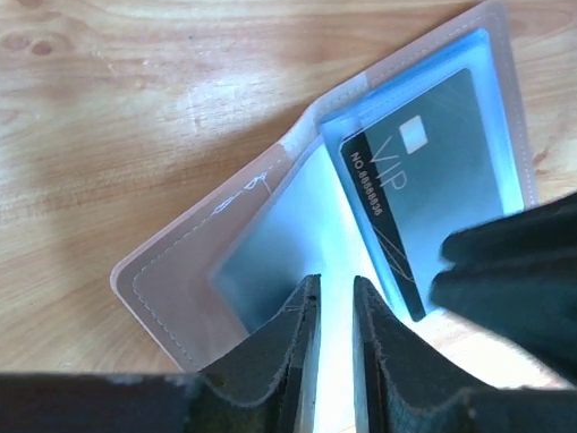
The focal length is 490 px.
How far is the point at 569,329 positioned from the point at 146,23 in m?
0.138

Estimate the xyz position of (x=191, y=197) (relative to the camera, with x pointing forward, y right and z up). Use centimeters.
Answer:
(15.0, -2.8, 0.5)

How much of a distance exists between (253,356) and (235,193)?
0.077 meters

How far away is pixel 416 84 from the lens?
0.158 meters

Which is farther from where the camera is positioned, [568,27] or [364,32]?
[568,27]

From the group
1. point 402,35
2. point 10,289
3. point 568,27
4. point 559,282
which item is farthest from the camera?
point 568,27

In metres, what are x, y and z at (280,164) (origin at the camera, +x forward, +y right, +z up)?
(0.158, -0.002, 0.016)

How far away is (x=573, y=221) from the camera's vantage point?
12.9 centimetres

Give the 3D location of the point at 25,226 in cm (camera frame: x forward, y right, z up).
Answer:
(13.4, -6.8, -0.3)

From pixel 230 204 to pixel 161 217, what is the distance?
0.021 meters

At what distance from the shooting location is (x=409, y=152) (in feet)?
0.532

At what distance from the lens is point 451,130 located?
0.548 ft

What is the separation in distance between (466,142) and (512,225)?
43 millimetres

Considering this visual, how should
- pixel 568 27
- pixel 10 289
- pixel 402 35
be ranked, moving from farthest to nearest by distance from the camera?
pixel 568 27
pixel 402 35
pixel 10 289

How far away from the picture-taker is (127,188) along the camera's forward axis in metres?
0.142

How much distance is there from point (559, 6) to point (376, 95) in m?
0.097

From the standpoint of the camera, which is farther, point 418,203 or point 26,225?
point 418,203

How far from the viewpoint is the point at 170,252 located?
153mm

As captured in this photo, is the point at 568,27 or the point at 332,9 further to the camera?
the point at 568,27

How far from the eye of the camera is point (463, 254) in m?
0.156

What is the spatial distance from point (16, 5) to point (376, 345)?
4.34 inches

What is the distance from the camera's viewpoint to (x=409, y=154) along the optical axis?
0.162 m

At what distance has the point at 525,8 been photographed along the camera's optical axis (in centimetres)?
18.0
